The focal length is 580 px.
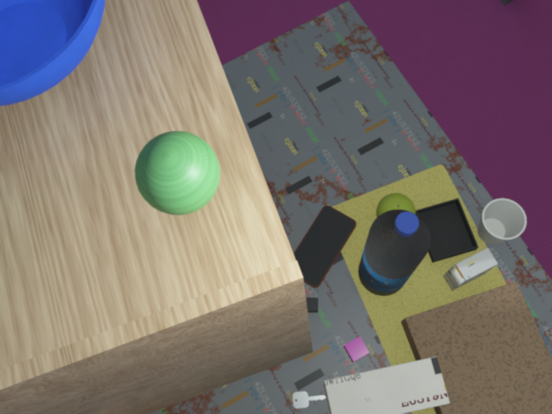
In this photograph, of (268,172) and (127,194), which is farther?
(268,172)

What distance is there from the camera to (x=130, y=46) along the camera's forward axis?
0.458 m

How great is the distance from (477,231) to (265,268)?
0.763 m

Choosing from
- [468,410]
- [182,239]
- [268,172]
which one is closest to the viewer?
[182,239]

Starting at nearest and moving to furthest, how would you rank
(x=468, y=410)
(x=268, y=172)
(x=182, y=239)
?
(x=182, y=239) → (x=468, y=410) → (x=268, y=172)

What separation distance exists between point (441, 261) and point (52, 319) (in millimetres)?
797

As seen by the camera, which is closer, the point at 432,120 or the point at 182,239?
the point at 182,239

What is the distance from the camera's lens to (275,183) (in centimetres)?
112.0

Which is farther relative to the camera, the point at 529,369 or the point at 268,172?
the point at 268,172

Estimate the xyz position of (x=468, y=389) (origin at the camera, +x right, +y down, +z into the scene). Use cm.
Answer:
(30.8, 29.3, 92.6)

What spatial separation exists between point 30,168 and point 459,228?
82.2 centimetres

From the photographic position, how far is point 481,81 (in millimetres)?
2180

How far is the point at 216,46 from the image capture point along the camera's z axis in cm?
231.2

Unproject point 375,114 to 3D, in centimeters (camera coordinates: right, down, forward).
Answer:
(19.9, -18.3, 115.0)

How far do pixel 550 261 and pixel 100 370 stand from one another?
1843 millimetres

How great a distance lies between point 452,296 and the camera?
3.371 ft

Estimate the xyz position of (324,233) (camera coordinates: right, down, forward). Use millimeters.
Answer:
(90, 49, 1072)

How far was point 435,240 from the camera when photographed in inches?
41.67

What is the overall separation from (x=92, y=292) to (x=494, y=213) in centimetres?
83.3

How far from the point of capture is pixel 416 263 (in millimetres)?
815

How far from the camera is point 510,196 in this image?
2032 mm

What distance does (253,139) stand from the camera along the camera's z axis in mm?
1152

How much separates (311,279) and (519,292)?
353mm
